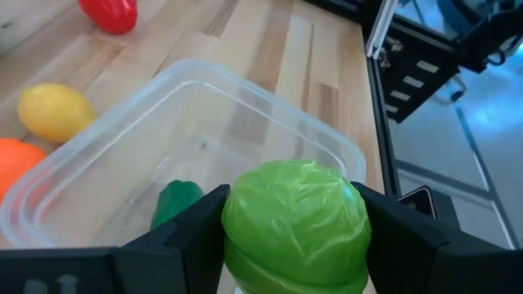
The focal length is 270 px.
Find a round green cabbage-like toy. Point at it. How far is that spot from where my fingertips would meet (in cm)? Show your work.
Where the fingertips would meet: at (288, 196), depth ≈ 11.0 cm
Round green cabbage-like toy: at (296, 220), depth ≈ 7.2 cm
Ahead = object depth - fingertip depth = 7.2 - 11.0 = -3.8 cm
Right of the fingertips ≈ -0.1 cm
Down from the fingertips ≈ 0.0 cm
Straight-line distance = √(ahead² + right² + down²) = √((-3.8)² + (-0.1)² + 0.0²) = 3.8 cm
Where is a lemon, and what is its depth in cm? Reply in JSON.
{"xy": [54, 113], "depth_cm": 18.5}
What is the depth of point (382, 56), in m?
0.564
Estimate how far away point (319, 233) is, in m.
0.071
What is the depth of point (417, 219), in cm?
7.1
